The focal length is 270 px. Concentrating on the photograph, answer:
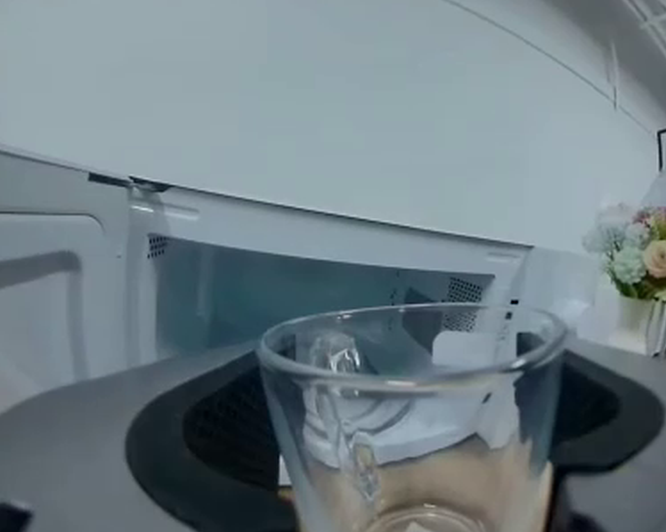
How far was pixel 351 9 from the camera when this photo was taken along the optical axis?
2.614 feet

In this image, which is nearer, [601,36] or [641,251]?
[641,251]

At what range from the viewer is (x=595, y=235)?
0.857ft

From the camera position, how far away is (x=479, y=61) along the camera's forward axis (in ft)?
2.868

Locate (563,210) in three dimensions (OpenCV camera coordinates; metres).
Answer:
(1.206, -0.246, 1.061)

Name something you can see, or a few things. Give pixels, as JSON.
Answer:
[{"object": "cup", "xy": [415, 467]}]

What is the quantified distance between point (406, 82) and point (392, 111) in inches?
5.85

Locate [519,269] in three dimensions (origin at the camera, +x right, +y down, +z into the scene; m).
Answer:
(0.181, 0.011, 0.226)

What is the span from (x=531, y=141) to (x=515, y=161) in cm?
16.9

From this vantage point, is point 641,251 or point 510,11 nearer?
point 641,251

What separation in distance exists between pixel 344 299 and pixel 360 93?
80.5cm

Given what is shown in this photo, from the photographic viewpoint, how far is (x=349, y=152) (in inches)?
35.75

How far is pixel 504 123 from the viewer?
941 mm

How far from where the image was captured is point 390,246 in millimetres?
199

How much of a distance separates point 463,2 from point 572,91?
86.4 cm

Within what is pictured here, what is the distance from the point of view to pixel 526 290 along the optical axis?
22.6 cm

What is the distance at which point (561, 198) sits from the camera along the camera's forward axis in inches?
41.18
